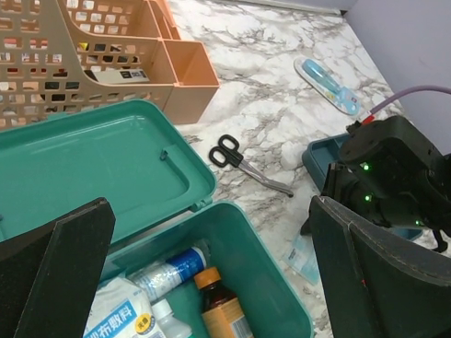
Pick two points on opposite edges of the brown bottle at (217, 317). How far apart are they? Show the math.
True size ~ 4.0 cm
Edges: (205, 322), (240, 309)
Size in pixels = sqrt((240 - 205)**2 + (322 - 309)**2) = 37 px
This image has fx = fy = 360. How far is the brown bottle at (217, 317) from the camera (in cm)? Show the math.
Depth = focal length * true size / size in pixels = 360 * 4.0 / 37 = 38.9 cm
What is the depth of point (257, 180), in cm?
55.0
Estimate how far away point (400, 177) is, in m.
0.35
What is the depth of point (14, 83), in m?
0.37
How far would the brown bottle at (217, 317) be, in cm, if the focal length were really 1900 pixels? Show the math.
Depth = focal length * true size / size in pixels = 1900 * 4.0 / 37 = 205.4 cm
